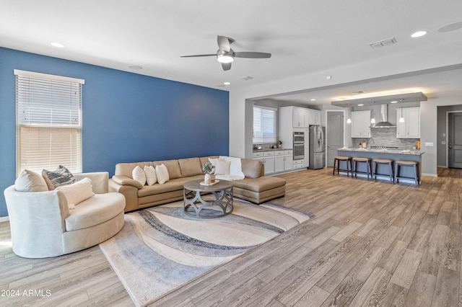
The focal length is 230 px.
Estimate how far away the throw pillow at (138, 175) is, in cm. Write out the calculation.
Edge pixels: (137, 165), (143, 185)
True size ~ 40.2 cm
Size in pixels = sqrt((143 - 137)**2 + (185 - 165)**2) = 21 px
Distance from the camera = focal length * true size / size in pixels = 230 * 40.2 / 21 = 440.3 cm
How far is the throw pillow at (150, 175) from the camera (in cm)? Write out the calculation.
Edge pixels: (147, 165), (152, 185)
True size ~ 39.8 cm
Size in pixels = sqrt((152 - 147)**2 + (185 - 165)**2) = 21 px
Distance from the camera = focal length * true size / size in pixels = 230 * 39.8 / 21 = 435.9 cm
